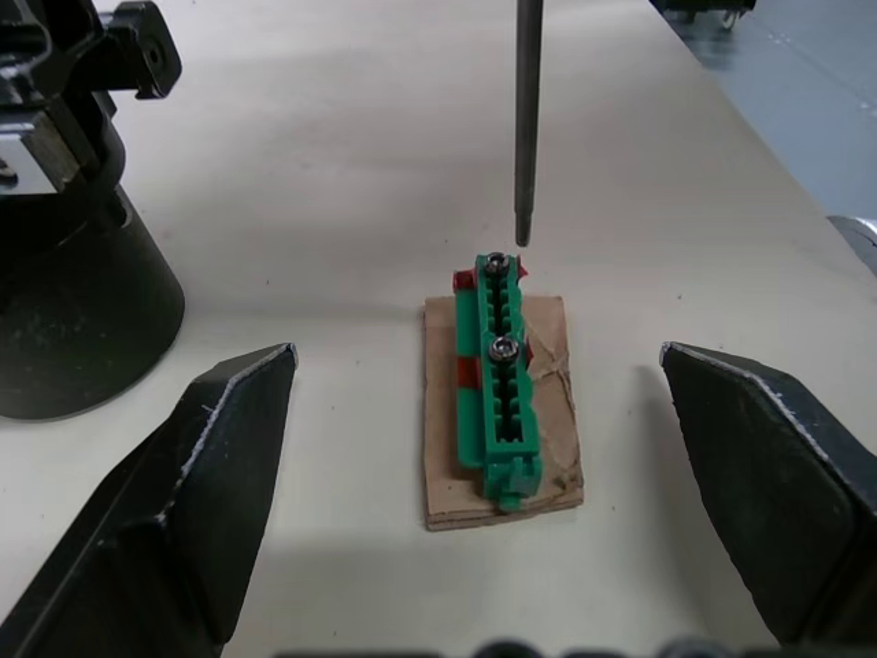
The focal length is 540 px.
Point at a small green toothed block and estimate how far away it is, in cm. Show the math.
Position in the image: (498, 431)
Endpoints: (494, 254), (500, 509)
Span in pixels = √((500 − 494)² + (509 − 254)²) = 255 px
Physical span ≈ 4.6 cm
Depth = focal length × physical span ÷ span in pixels = 540 × 4.6 ÷ 255 = 9.7 cm
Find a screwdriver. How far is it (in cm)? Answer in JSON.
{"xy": [525, 26], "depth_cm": 7.1}
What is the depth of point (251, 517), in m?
0.08
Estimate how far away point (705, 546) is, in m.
0.09
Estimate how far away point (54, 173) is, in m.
0.07
